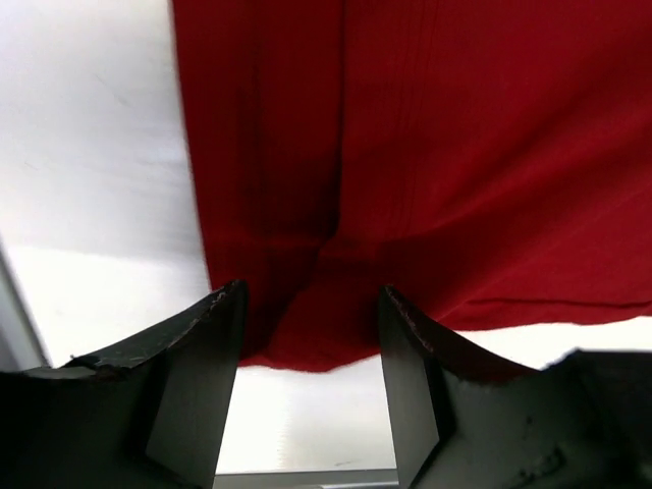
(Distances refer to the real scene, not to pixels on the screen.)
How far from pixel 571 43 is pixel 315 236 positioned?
9.9 cm

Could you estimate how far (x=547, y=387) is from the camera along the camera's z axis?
0.135 ft

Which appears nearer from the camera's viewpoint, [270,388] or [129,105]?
[129,105]

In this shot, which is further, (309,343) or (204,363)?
(309,343)

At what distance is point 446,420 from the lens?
6.4 centimetres

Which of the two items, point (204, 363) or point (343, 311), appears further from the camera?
point (343, 311)

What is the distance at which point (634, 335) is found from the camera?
21.1 cm

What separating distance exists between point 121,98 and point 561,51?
130 mm

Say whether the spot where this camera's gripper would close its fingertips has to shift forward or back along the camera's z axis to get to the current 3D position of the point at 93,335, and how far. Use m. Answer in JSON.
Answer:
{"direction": "forward", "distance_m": 0.022}

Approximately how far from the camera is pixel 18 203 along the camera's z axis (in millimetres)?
131

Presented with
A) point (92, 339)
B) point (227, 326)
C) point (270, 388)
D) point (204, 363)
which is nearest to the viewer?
point (204, 363)

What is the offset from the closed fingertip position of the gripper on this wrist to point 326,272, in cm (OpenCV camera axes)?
(0.6, -0.7, 0.6)

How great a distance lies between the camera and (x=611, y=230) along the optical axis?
0.528 ft

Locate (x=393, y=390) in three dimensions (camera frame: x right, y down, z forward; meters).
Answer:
(0.019, 0.040, 0.113)

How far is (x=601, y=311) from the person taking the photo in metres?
0.191

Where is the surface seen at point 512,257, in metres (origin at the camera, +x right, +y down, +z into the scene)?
(0.072, 0.003, 0.153)

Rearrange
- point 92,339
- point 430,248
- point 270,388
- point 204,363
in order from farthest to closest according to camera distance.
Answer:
point 270,388
point 92,339
point 430,248
point 204,363

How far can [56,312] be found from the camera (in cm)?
16.1

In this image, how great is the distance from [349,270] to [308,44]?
8.0cm

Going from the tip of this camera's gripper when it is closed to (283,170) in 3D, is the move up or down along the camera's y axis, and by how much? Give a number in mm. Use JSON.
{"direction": "up", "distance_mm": 42}

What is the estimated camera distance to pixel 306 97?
0.388 feet

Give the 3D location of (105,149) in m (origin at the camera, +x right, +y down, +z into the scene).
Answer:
(-0.068, -0.031, 0.123)

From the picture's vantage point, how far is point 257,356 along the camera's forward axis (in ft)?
0.561

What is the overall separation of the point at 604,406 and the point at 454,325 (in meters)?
0.156

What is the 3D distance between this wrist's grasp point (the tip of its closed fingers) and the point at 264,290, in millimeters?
20

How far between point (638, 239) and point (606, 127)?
0.063 metres

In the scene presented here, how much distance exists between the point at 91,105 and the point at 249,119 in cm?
4.5
